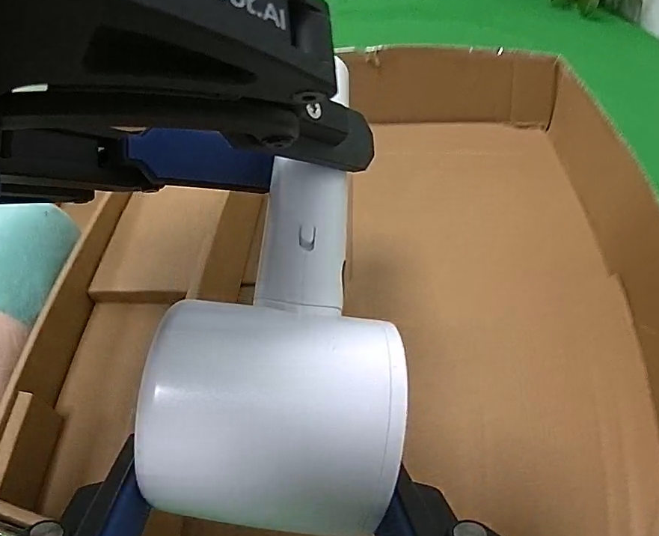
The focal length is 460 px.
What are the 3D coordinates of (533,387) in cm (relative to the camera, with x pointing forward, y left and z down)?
(20.3, -10.2, 5.5)

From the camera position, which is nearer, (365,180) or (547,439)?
(547,439)

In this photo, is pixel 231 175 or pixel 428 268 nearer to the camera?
pixel 231 175

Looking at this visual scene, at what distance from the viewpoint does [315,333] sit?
0.329ft

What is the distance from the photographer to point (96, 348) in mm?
207

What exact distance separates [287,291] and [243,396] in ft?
0.114

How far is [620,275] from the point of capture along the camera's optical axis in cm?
23.4

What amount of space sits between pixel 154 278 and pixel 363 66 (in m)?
0.215

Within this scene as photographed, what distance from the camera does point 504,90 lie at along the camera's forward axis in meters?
0.313

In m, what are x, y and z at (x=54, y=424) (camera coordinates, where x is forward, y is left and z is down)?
(0.175, 0.127, 0.072)

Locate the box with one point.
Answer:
(650, 268)

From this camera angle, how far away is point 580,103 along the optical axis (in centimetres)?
26.8

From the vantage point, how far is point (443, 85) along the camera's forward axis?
0.318 m

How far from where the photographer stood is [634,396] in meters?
0.188

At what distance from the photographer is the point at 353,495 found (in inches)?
3.37

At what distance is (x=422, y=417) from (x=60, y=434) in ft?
0.565

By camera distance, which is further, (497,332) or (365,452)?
(497,332)

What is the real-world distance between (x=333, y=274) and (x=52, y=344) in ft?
0.502
